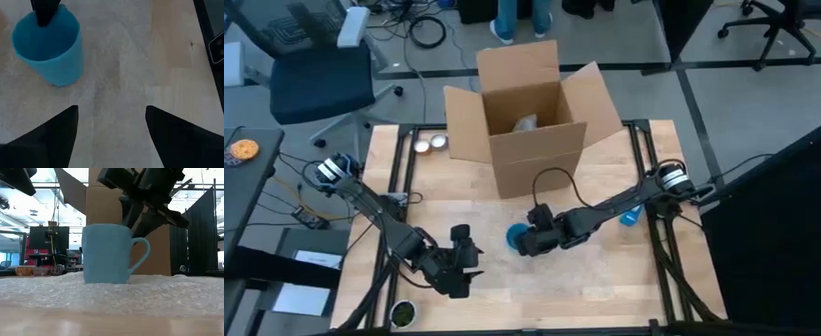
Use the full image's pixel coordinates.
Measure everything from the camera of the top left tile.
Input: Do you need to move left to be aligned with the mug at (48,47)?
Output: yes
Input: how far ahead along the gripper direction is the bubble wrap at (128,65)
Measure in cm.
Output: Still 17.2 centimeters.
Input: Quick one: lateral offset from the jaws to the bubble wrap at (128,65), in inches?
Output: For the bubble wrap at (128,65): 1.8 inches to the right.
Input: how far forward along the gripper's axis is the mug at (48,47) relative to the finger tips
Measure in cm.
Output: That'd be 16.4 centimeters.
